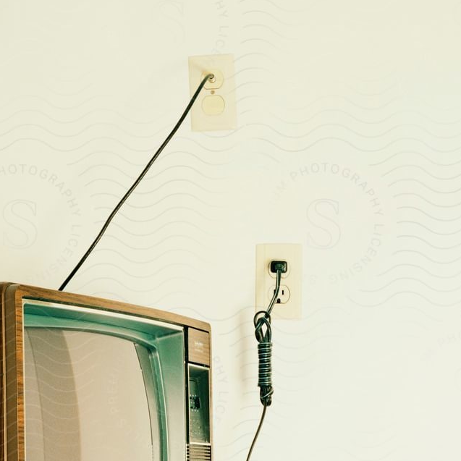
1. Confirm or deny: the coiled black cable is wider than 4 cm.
No.
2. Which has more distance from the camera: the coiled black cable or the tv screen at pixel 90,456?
The coiled black cable.
